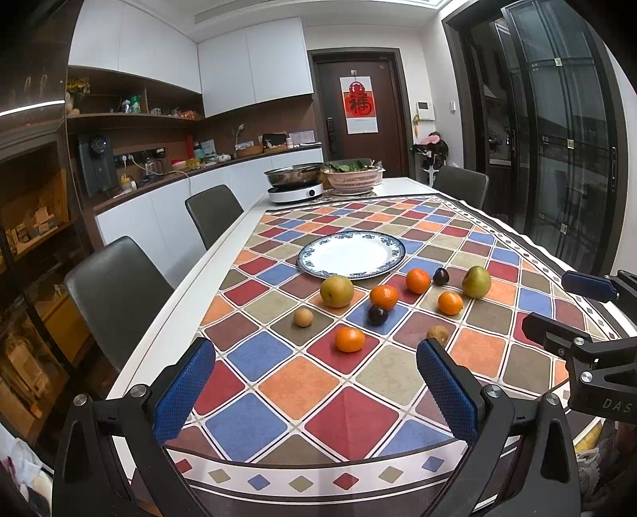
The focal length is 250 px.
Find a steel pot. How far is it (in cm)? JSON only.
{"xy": [295, 176], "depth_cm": 95.9}
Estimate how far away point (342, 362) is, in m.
0.270
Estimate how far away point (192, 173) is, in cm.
141.8
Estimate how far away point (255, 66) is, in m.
1.546
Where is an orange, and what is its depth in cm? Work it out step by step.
Position in the image: (350, 340)
Endpoints: (350, 327), (350, 352)
Apparent size = 352 - 327 = 25 px
Real size ≈ 2.9 cm
Distance = focal length · real size / apparent size = 250 · 2.9 / 25 = 29.0 cm
